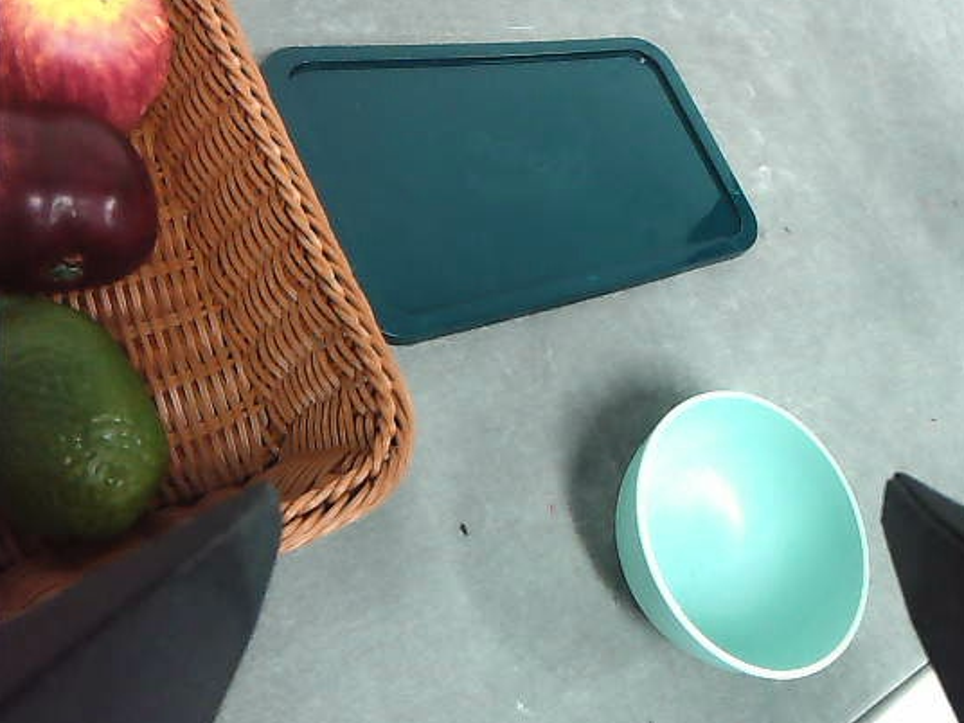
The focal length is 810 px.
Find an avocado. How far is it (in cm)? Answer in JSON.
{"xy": [81, 443], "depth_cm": 24.1}
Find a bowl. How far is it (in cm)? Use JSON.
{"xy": [741, 542], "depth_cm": 40.0}
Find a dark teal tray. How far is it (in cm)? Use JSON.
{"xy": [497, 182], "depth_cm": 43.4}
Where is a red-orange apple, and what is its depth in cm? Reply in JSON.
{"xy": [81, 29], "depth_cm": 28.8}
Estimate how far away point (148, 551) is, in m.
0.099
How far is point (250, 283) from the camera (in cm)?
32.1
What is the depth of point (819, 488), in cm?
39.2
